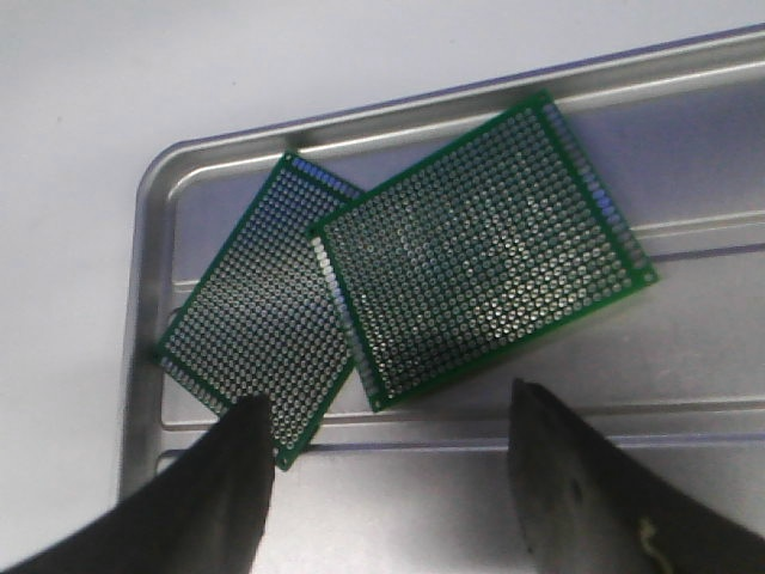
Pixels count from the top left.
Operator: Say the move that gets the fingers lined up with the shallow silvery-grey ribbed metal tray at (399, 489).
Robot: Move 0.002 m to the right and 0.037 m down.
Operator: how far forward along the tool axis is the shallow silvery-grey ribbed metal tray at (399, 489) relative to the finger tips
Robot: Around 0.028 m to go.
